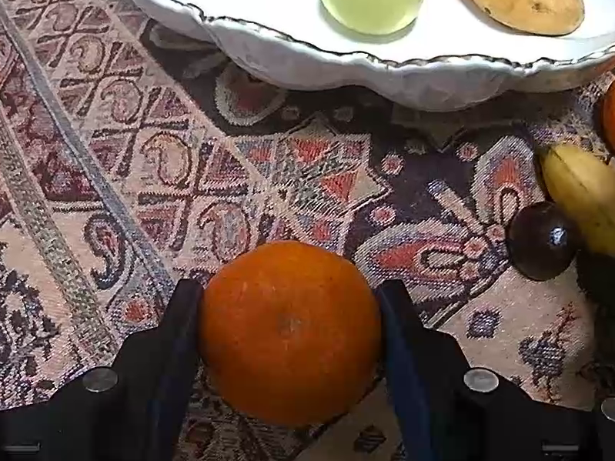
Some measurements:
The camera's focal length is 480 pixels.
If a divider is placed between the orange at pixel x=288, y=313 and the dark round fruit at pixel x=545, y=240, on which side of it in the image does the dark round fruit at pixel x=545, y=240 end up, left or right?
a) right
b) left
a
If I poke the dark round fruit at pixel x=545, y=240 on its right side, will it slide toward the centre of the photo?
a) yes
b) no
a
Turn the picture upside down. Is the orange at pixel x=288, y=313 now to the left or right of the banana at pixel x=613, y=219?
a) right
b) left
a
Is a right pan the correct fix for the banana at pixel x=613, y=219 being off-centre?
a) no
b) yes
b
